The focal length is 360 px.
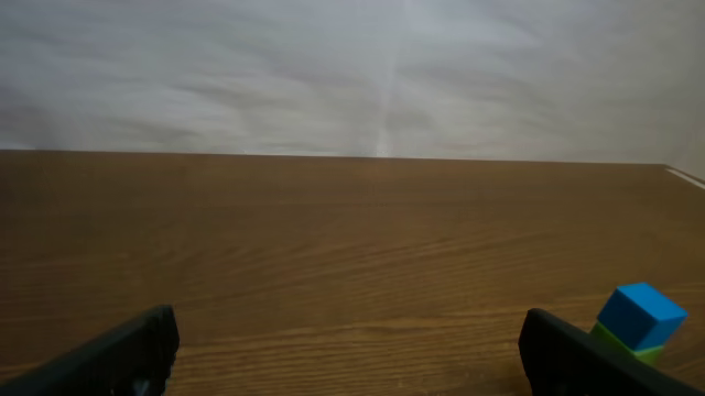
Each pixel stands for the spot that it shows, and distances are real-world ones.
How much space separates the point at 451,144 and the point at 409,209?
0.252m

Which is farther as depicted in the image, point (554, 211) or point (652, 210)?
point (652, 210)

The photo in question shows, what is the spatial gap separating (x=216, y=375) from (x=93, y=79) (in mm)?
473

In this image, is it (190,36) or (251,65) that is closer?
(190,36)

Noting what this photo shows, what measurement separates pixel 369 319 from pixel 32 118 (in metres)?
0.564

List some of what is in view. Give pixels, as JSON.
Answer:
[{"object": "green cube", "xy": [648, 355]}]

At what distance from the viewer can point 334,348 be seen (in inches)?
11.95

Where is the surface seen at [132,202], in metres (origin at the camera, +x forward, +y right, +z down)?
(0.451, -0.269, 0.005)

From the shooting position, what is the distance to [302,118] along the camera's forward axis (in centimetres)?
61.7

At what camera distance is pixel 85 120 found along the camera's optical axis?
1.760ft

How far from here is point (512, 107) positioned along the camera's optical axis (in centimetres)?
70.1

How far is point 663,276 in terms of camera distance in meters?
0.463

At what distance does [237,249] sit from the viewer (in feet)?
1.316

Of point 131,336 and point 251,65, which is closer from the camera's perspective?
point 131,336

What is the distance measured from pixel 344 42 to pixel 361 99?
0.326 feet

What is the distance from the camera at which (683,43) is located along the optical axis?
2.342 feet

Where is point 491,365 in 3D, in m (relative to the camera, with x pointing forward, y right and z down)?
(0.308, 0.128, 0.145)

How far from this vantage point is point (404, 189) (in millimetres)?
587
